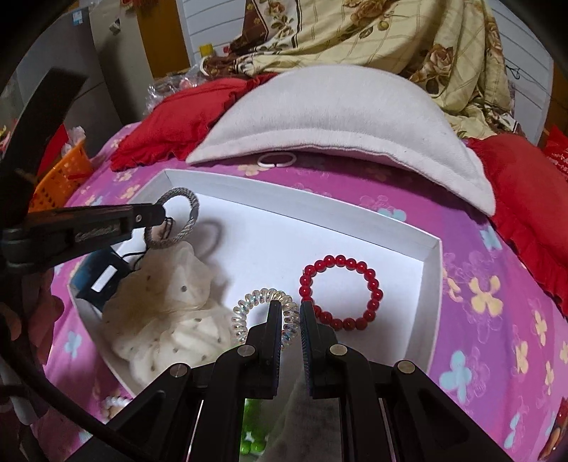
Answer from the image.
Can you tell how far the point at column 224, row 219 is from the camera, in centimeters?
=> 23.0cm
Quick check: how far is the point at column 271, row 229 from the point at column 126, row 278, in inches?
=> 5.8in
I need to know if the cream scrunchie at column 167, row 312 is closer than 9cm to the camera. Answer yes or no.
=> no
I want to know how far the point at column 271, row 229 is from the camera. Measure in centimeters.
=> 21.3cm
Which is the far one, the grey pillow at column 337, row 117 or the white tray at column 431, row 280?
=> the grey pillow
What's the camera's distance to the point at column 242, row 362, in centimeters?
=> 6.8cm
